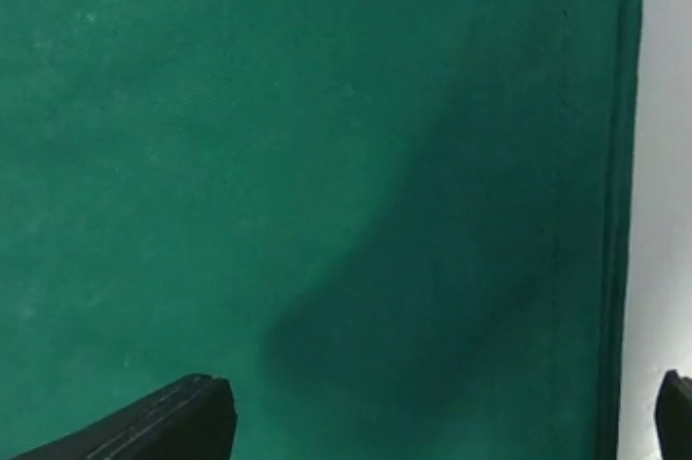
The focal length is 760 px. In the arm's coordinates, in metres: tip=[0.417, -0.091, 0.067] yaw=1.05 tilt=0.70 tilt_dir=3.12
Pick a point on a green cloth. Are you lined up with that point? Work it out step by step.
Green cloth: at (248, 105)
Going straight down, the gripper lands at: (515, 305)
Gap right in the picture ~ -0.055 m
Gap up in the picture ~ 0.052 m
Picture right, in the arm's axes = (cos(yaw), sin(yaw)) = (cos(1.05), sin(1.05)) = (0.498, 0.867)
Picture up, in the arm's axes = (-sin(yaw), cos(yaw)) = (-0.867, 0.498)
Move = gap right * picture right + gap up * picture up = -0.055 * (0.498, 0.867) + 0.052 * (-0.867, 0.498) = (-0.072, -0.022) m
Goal = tip + move = (0.417, -0.091) + (-0.072, -0.022) = (0.345, -0.113) m
Length of the move = sqrt((-0.072)**2 + (-0.022)**2) = 0.075 m
Lined up (within 0.02 m)? 0.075 >= 0.02, so no
